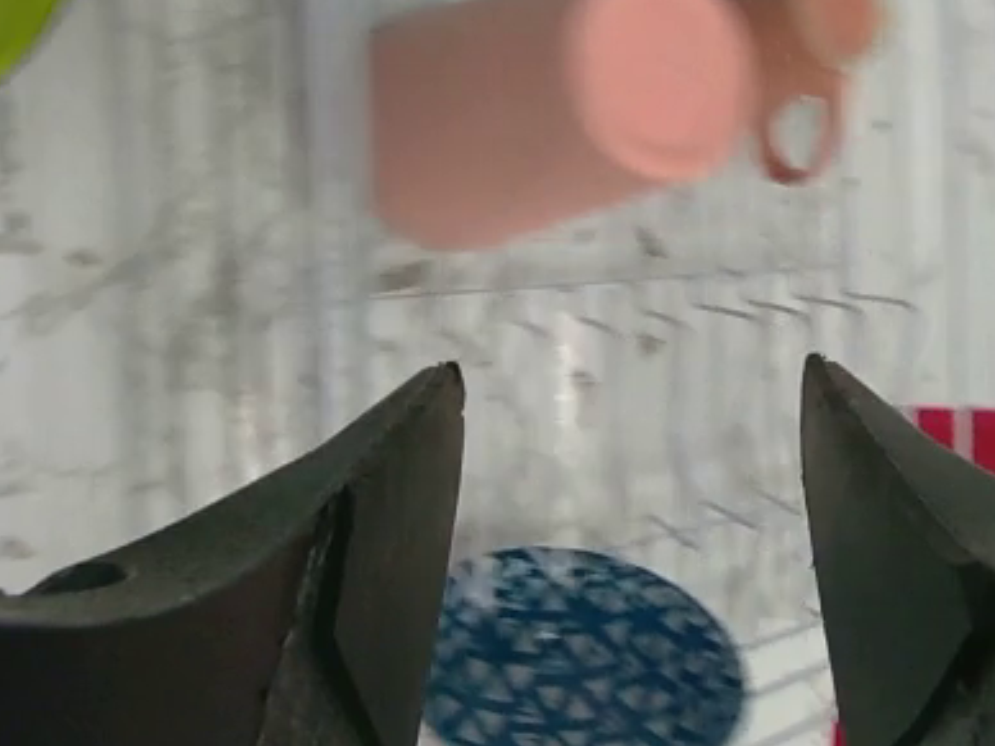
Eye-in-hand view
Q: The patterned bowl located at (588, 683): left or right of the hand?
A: Left
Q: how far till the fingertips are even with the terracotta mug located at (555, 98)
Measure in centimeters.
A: 11 centimeters
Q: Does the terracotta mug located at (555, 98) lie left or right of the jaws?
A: Left
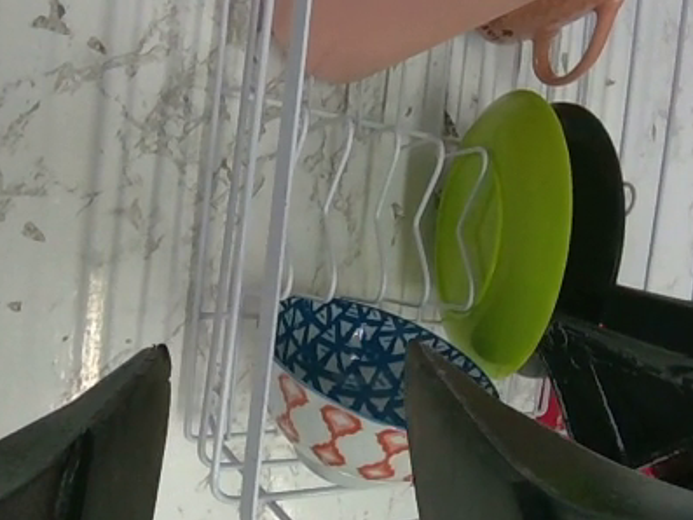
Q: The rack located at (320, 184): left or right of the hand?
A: Right
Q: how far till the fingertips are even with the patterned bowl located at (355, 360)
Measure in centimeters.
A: 12 centimeters
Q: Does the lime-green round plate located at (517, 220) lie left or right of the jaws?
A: Right
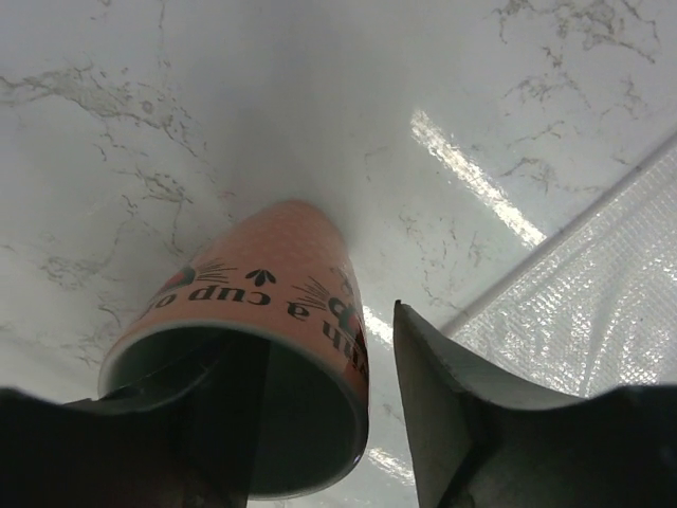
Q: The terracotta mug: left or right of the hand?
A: Left
